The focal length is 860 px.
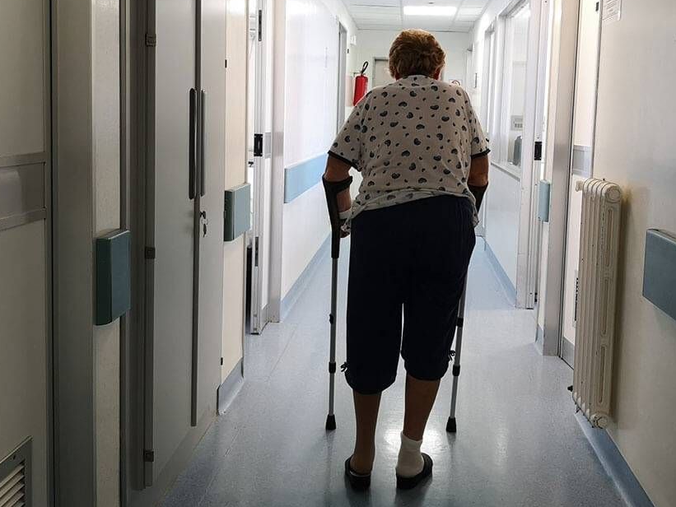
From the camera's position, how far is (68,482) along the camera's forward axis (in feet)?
7.27

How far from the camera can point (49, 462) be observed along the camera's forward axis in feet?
7.21

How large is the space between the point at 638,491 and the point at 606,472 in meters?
0.32

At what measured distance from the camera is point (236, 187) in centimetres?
389

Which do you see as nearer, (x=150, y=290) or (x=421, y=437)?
(x=150, y=290)

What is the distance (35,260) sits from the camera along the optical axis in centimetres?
205

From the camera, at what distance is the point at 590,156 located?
12.4 feet

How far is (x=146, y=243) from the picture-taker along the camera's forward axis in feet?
8.39

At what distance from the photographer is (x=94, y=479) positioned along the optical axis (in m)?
2.22

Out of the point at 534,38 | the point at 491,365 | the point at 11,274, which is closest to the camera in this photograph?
the point at 11,274

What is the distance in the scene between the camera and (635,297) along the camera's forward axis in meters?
3.04

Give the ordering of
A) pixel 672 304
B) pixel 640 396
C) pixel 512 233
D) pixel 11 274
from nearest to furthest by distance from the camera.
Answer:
pixel 11 274 < pixel 672 304 < pixel 640 396 < pixel 512 233

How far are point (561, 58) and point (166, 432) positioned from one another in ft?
10.2

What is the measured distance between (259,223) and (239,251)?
1055 mm

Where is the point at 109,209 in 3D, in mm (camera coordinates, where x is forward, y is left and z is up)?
(2296, 608, 117)

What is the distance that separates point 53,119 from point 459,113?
4.42 feet

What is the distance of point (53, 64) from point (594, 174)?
7.86 feet

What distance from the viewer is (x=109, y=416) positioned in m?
2.39

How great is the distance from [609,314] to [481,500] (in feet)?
2.81

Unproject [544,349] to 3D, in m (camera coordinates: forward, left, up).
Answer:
(4.90, -1.19, -0.55)

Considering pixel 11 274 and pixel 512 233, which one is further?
pixel 512 233

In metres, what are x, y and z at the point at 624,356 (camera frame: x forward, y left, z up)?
(3.14, -1.06, -0.38)

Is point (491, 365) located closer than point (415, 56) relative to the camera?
No
